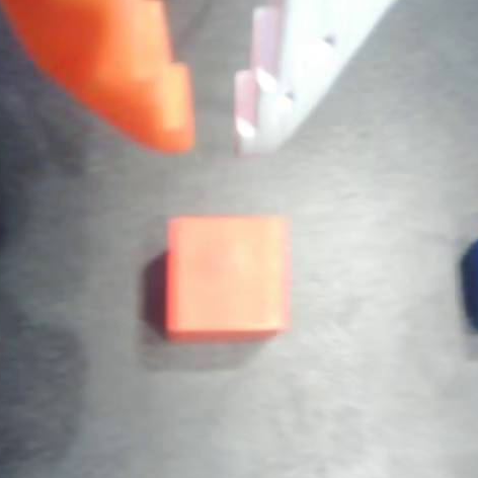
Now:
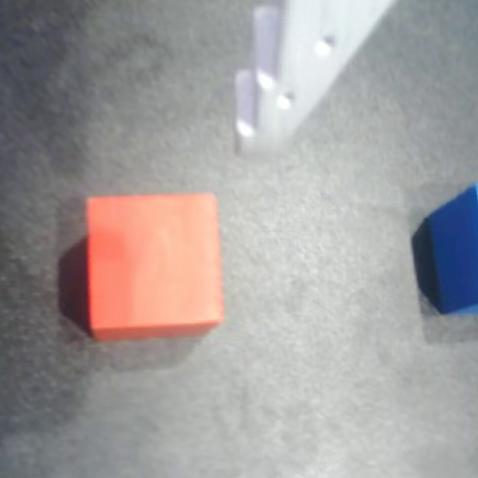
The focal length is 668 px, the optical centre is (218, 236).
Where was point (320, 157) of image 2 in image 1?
[377, 186]
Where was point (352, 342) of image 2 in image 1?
[399, 356]
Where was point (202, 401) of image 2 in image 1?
[260, 401]
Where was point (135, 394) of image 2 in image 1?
[201, 392]
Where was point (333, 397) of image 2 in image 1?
[379, 404]
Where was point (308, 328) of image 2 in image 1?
[359, 341]
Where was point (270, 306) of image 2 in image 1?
[326, 319]
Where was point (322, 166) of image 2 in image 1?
[378, 194]
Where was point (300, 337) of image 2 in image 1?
[351, 349]
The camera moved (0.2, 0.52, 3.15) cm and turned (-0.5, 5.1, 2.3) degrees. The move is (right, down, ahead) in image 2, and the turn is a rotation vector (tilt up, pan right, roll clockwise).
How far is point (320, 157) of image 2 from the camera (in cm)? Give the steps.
Match in image 1: (377, 186)
Lens distortion: small
With the camera's turn undone = (377, 186) rotated by (0.5, -5.1, -2.3) degrees = (313, 176)
Shift in y = 176 - 157 = 19 px
Pixels from centre = 176 - 236 = -60 px
Depth = (focal length * move down - pixels from centre * move ahead) / shift = (668 * 0.52 - (-60) * 3.15) / 19 = (347.36 - (-189)) / 19 = 536.36 / 19 = 28.2 cm
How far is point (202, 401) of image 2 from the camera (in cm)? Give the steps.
Match in image 1: (260, 401)
Lens distortion: small
With the camera's turn undone = (260, 401) rotated by (0.5, -5.1, -2.3) degrees = (207, 394)
Shift in y = 394 - 401 = -7 px, too small to triangulate
Depth by eye ~ 24.9 cm
